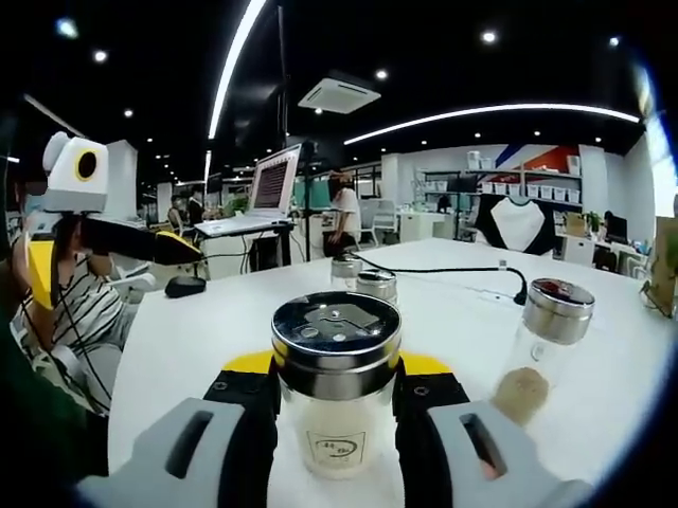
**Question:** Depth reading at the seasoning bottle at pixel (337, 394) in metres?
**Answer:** From where the picture was taken, the seasoning bottle at pixel (337, 394) is about 0.071 m away.

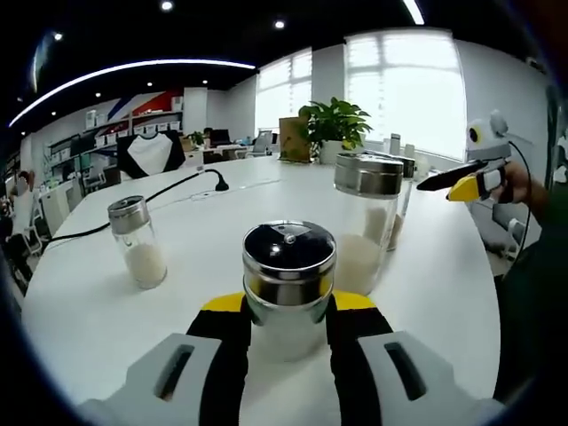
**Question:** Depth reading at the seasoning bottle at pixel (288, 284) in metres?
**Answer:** From where the picture was taken, the seasoning bottle at pixel (288, 284) is about 0.069 m away.

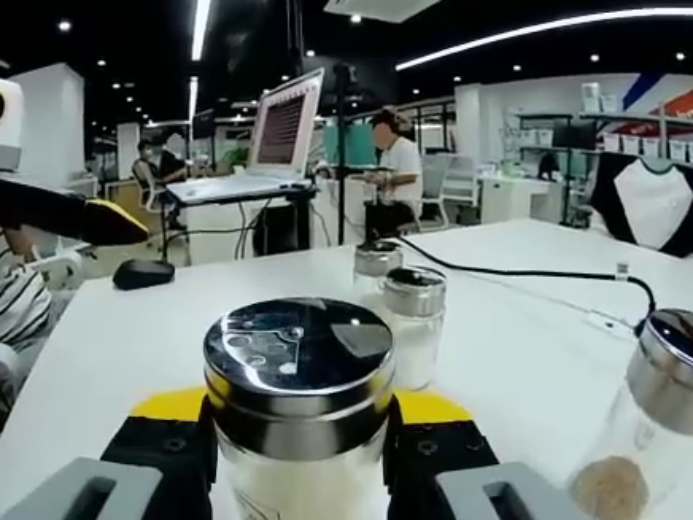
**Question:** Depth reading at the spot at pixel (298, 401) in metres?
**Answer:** From where the picture was taken, the spot at pixel (298, 401) is about 0.068 m away.

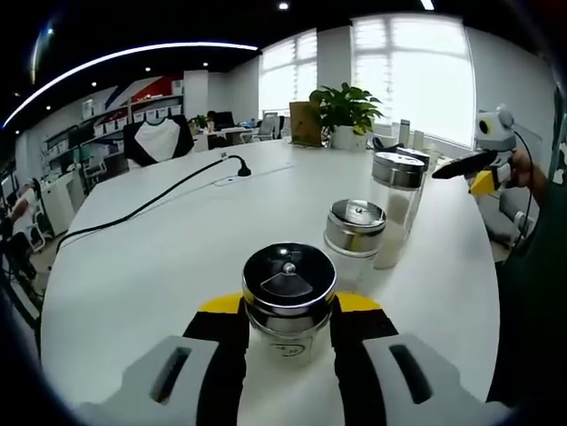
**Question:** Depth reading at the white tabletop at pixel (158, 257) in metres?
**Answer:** From where the picture was taken, the white tabletop at pixel (158, 257) is about 0.207 m away.

